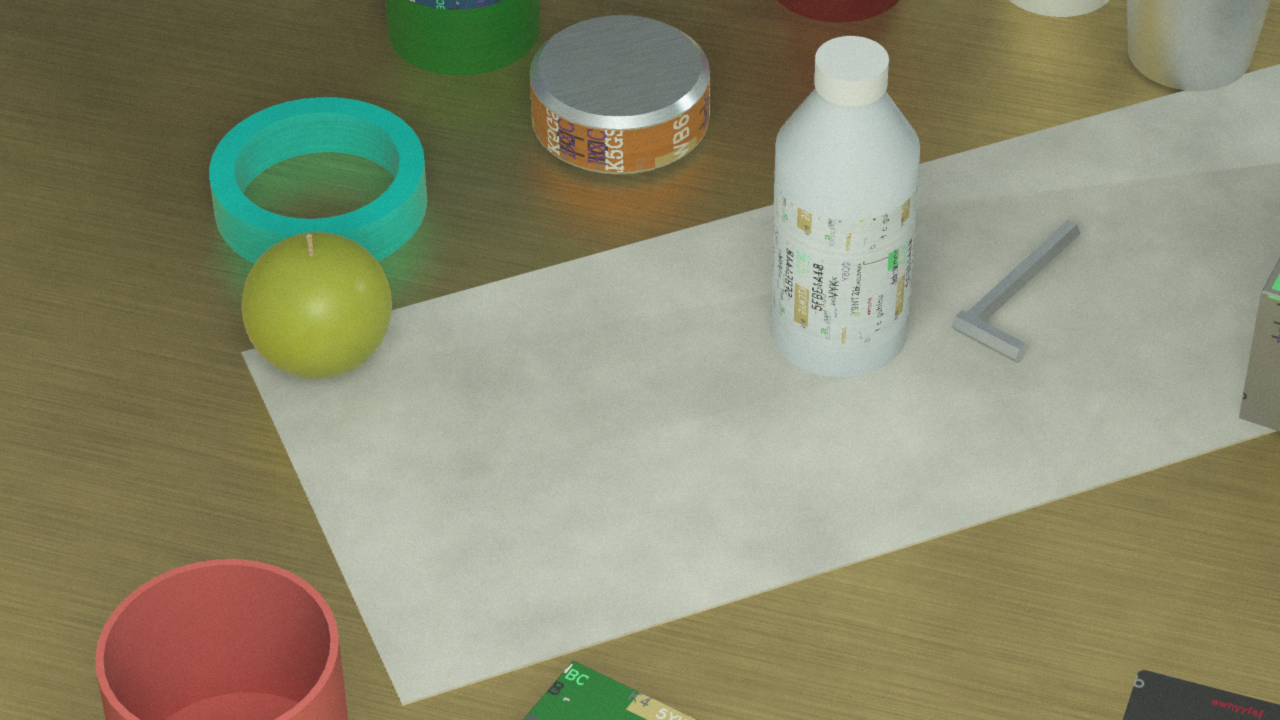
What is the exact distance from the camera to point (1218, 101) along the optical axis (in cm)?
146.7

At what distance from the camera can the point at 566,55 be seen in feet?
4.73

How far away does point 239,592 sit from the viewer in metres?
1.16

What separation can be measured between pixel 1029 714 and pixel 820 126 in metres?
0.26

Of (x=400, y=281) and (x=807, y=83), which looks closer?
(x=400, y=281)

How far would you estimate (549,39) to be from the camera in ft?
4.78

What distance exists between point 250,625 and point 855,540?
0.839 ft

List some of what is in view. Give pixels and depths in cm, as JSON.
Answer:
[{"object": "hex key", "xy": [1006, 290], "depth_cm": 135.9}, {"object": "bottle", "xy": [844, 217], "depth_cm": 126.8}]

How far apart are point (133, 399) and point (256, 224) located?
103 millimetres

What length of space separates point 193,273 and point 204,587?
0.26 meters

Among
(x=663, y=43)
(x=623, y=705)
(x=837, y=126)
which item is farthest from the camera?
(x=663, y=43)

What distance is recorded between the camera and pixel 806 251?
50.70 inches

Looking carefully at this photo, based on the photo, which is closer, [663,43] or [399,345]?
[399,345]

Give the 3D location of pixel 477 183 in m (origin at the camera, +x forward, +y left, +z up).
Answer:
(1.430, 0.076, 0.083)

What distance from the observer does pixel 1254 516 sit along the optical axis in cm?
127.1

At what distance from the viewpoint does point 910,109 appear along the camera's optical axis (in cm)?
146.7

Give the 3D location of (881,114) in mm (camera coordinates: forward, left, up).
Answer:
(1256, -99, 101)

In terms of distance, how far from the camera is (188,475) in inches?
50.94
